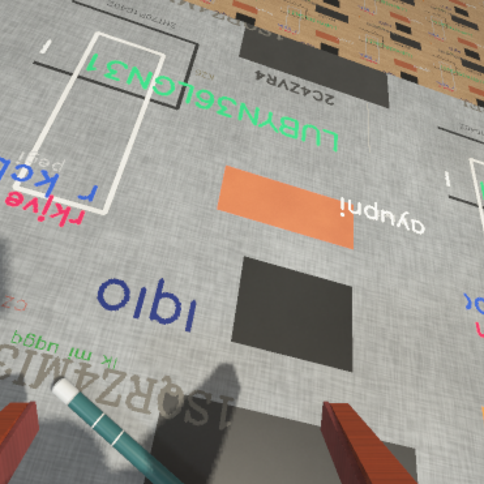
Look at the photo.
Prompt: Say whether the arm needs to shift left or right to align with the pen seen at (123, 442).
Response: left

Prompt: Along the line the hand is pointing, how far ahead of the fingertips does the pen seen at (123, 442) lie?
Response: 2.7cm

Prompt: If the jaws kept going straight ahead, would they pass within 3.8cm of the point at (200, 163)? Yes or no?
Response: no

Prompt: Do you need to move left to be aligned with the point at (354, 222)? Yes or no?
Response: no

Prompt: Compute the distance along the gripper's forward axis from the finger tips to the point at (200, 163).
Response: 15.9cm

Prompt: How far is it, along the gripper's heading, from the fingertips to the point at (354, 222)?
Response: 15.8cm

